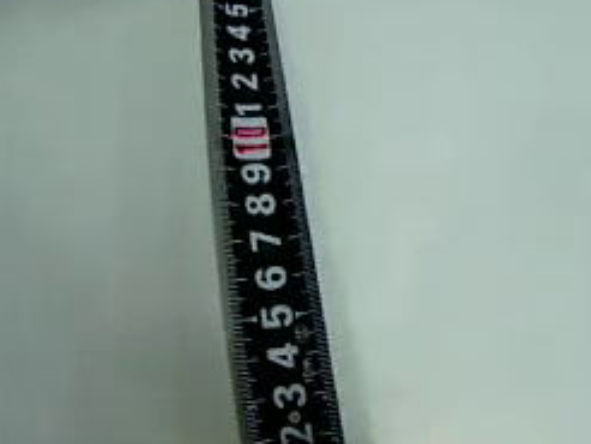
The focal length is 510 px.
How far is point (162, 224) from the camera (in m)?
0.146
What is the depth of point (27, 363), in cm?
13.7
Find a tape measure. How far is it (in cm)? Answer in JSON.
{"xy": [282, 354], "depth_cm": 11.9}
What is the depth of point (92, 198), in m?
0.149
